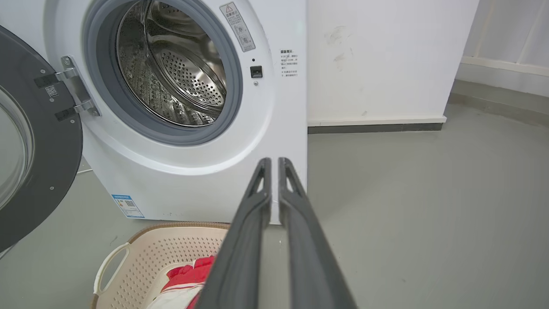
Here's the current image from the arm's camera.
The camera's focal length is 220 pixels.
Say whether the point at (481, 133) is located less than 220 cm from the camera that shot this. Yes.
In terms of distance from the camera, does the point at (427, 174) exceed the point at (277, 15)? Yes.
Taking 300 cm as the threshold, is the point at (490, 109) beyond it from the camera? No.
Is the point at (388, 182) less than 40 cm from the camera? No.
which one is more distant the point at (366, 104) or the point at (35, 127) The point at (366, 104).
